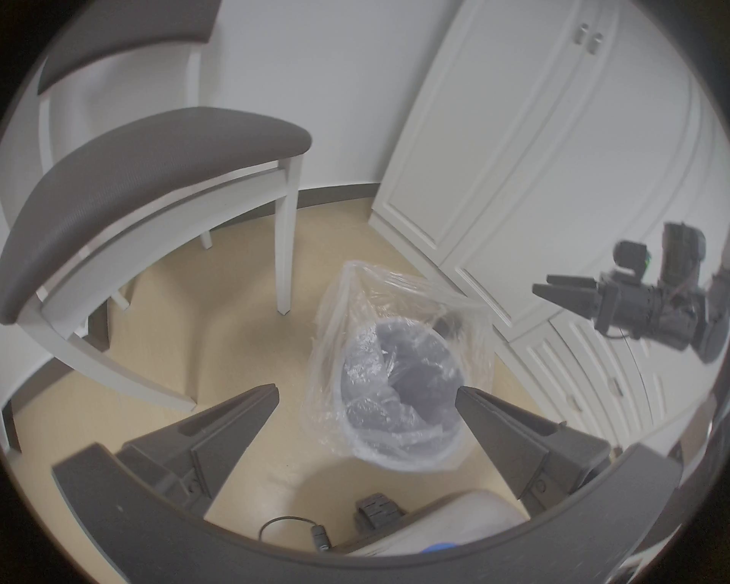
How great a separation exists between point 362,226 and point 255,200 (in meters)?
0.728

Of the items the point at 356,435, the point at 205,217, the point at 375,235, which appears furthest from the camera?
the point at 375,235

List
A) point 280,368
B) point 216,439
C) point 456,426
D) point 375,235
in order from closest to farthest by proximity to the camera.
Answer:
1. point 216,439
2. point 456,426
3. point 280,368
4. point 375,235

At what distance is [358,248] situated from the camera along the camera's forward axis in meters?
0.795

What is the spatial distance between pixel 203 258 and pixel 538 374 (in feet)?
4.155

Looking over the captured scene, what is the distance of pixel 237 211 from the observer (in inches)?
7.83

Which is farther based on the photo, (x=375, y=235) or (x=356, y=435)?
(x=375, y=235)

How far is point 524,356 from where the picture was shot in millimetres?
607

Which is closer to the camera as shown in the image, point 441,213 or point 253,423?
point 253,423

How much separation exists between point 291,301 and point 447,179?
0.636 meters

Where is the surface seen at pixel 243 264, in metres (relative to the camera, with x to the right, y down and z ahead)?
(-0.389, -0.089, 0.565)

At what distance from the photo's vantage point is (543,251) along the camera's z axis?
44.7cm

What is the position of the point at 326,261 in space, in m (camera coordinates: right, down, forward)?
(-0.137, -0.112, 0.692)

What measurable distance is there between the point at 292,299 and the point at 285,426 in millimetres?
336

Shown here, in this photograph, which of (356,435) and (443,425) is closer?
(356,435)

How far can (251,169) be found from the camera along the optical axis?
1.798ft

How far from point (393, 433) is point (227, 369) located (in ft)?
1.282

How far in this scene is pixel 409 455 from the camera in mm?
205

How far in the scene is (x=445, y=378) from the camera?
31.4 cm

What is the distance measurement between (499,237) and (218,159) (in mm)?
688

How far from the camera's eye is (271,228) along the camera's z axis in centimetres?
70.3

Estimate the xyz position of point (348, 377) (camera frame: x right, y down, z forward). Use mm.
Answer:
(-22, 112, 248)

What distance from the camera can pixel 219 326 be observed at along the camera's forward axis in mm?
433
